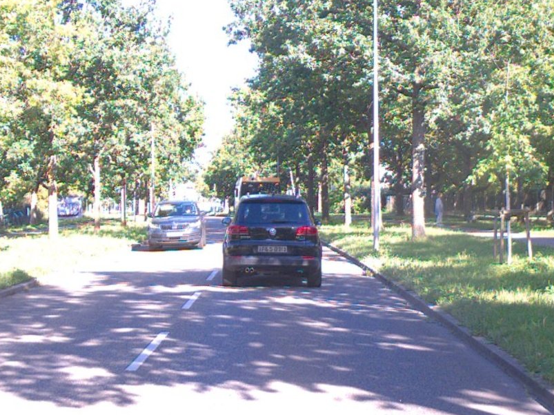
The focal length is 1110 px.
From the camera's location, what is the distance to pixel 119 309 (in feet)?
54.1

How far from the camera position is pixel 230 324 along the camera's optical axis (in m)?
14.3

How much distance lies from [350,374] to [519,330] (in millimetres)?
2415

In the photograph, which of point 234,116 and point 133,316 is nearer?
point 133,316

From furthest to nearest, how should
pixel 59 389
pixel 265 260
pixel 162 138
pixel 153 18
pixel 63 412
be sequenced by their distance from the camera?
pixel 162 138
pixel 153 18
pixel 265 260
pixel 59 389
pixel 63 412

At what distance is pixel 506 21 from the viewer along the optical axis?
33.6 m

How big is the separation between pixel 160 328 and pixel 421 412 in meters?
6.06

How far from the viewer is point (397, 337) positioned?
43.1 feet

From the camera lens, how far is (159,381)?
380 inches

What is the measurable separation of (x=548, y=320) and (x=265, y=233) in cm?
797

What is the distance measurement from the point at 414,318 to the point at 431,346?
9.81 ft

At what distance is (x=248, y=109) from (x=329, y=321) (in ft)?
188

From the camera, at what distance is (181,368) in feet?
34.3

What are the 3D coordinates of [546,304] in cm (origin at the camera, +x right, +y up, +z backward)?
(338, -116, -1388)

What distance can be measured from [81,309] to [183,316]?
2488 millimetres

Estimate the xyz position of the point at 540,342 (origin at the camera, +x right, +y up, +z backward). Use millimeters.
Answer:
(2399, -1173, -10059)

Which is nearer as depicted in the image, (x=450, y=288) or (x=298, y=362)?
(x=298, y=362)

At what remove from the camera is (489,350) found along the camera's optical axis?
11546 mm

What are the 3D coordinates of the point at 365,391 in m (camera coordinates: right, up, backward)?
(0.73, -1.45, -9.20)

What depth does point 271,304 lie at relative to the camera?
16942 millimetres

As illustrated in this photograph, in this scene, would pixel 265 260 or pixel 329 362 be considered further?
pixel 265 260

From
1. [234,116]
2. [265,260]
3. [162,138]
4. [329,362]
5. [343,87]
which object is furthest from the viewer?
[234,116]

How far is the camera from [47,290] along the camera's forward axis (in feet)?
69.4
